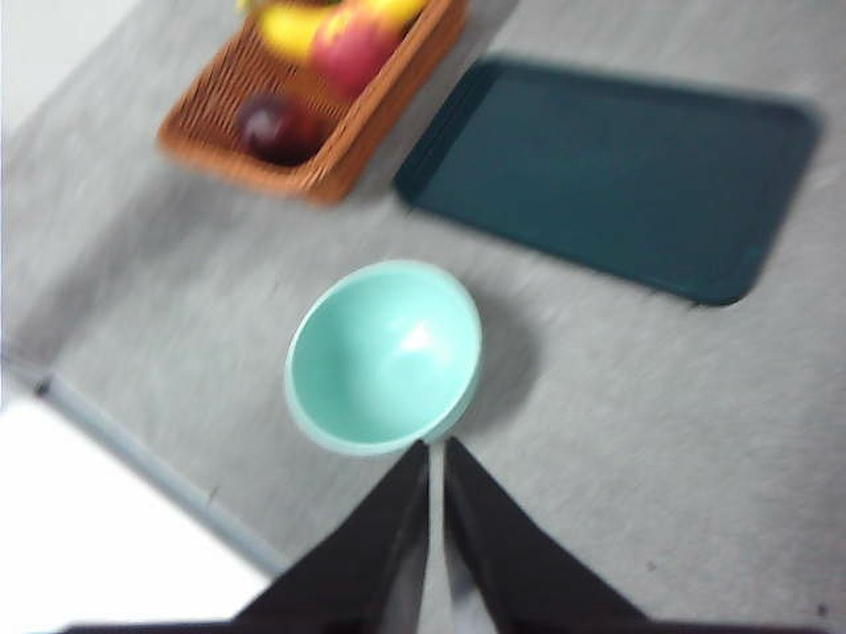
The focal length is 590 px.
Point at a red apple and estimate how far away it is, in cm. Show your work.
Pixel: (353, 45)
Edges: (320, 27), (378, 71)
Apparent size = √((378 - 320)² + (71 - 27)²) = 73 px
True size ≈ 5.5 cm
Depth = focal length × true size / apparent size = 590 × 5.5 / 73 = 44.5 cm
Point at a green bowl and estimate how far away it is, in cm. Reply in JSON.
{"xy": [386, 350], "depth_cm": 39.9}
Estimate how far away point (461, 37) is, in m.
0.536
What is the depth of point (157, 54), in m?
0.693
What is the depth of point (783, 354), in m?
0.328
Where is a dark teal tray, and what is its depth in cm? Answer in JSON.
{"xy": [656, 185], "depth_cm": 39.8}
